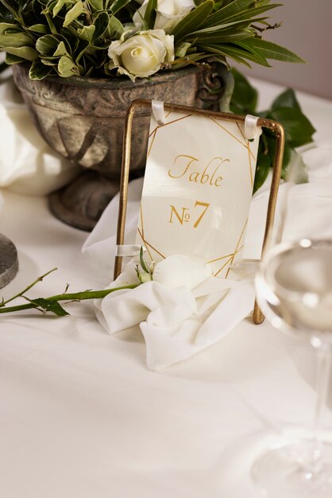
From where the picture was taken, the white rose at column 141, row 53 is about 108.5 centimetres away.
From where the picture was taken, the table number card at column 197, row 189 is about 109.7 centimetres away.
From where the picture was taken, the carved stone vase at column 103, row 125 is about 117.1 centimetres away.
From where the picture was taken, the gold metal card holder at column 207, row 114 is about 107.8 centimetres away.
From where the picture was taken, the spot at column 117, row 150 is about 120.0 centimetres away.
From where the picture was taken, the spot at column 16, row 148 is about 126.9 centimetres away.
